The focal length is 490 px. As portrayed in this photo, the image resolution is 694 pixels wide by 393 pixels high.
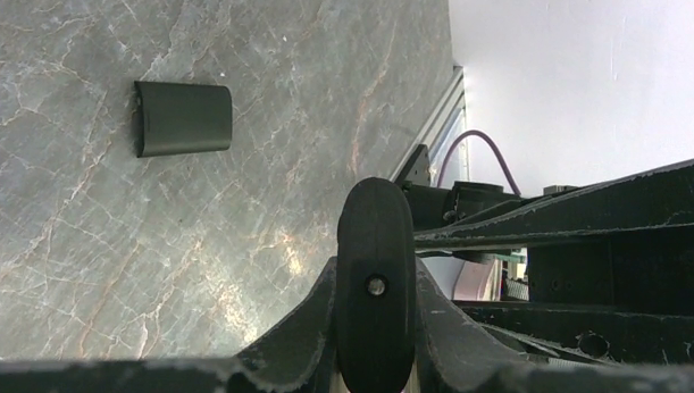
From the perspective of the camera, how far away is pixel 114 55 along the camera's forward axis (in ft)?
0.81

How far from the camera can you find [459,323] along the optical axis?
89 millimetres

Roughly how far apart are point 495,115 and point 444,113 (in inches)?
5.07

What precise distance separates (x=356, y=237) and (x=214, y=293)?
0.27m

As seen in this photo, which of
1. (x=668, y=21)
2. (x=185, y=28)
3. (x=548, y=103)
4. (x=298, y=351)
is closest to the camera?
(x=298, y=351)

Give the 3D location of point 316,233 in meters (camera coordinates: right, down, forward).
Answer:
(-0.027, 0.033, 0.444)

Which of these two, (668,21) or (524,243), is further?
(668,21)

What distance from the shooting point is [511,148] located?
838mm

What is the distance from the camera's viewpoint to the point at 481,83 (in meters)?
0.79

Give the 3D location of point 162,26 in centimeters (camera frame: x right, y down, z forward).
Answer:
(-9.8, -9.1, 27.0)

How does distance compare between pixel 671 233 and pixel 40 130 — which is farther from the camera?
pixel 40 130

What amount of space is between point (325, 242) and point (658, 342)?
334 mm

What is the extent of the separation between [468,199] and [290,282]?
226 millimetres

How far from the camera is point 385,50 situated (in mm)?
521

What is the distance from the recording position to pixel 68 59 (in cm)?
22.8

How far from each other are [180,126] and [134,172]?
35 mm

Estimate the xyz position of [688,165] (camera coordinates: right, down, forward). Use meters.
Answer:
(0.111, -0.010, 0.150)

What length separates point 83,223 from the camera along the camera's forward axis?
24.6 cm

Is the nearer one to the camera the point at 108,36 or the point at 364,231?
the point at 364,231

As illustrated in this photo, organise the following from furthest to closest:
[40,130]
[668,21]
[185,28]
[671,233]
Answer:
[668,21], [185,28], [40,130], [671,233]

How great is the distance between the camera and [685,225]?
0.490 ft

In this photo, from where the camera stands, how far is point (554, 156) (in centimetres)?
80.9

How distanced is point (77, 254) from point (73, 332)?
0.126ft
